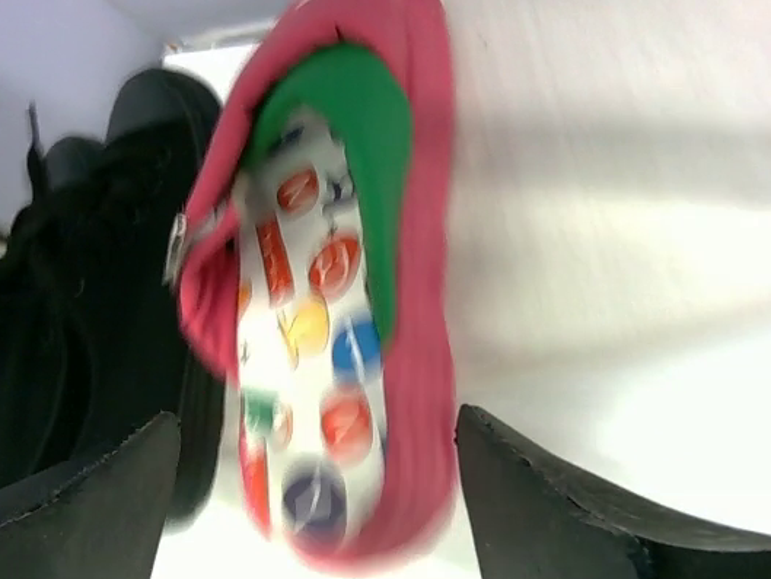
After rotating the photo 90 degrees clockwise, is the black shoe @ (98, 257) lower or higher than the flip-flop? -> higher
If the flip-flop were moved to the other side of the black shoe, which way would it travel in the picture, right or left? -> left
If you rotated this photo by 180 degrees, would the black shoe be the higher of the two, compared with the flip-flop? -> yes
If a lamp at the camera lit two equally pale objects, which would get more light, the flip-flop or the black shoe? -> the flip-flop
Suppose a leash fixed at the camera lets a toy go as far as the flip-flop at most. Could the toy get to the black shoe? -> no
